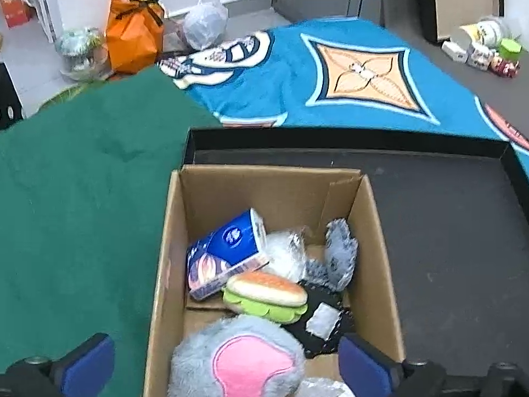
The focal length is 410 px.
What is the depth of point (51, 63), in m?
1.36
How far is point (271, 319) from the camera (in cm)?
27.6
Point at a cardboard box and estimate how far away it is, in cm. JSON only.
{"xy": [207, 195], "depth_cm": 33.2}
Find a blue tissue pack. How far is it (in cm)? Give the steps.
Location: (234, 250)
Endpoints: (187, 276), (265, 232)
Apparent span = sqrt((265 - 187)^2 + (276 - 232)^2) = 90 px
Real span ≈ 7.2 cm
Distance = focal length * real span / apparent span = 410 * 7.2 / 90 = 32.8 cm
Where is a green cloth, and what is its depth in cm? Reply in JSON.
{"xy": [24, 245], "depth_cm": 39.8}
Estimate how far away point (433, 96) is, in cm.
52.1
